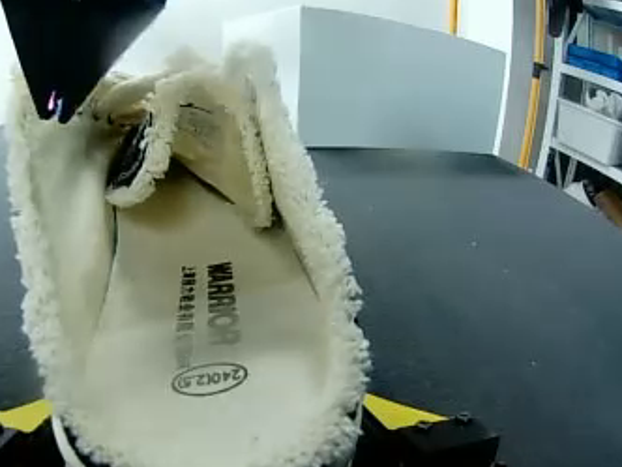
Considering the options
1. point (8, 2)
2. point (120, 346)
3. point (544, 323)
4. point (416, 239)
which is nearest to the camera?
point (8, 2)

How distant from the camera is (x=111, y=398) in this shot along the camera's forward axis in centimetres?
7.6

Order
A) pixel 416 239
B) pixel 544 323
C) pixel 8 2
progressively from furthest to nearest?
pixel 416 239, pixel 544 323, pixel 8 2

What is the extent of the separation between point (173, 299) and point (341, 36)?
0.321 m

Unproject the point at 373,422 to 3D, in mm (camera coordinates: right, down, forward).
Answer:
(17, 44, 86)

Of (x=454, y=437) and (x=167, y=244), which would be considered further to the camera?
(x=167, y=244)

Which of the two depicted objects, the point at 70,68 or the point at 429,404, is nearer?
the point at 70,68

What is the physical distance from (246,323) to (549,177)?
2.406m

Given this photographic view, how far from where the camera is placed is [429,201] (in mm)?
295

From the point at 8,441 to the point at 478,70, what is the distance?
1.711 ft

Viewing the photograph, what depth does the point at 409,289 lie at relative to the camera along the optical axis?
184mm

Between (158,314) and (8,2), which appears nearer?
(8,2)

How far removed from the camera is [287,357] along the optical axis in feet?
0.312

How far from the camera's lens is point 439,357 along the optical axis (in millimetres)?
144

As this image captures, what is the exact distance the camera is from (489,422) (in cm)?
11.7

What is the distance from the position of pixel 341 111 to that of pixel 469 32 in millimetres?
1999

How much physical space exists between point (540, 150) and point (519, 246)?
217.9 cm

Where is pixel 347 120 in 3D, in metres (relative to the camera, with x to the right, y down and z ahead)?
(0.041, -0.114, 0.392)

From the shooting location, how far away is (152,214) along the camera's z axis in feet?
0.469

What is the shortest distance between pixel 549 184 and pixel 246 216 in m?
0.419

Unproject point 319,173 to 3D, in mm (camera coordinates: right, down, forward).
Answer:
(8, -49, 320)

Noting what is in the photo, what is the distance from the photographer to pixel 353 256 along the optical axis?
0.206 metres

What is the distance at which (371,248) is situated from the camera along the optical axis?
0.217 metres
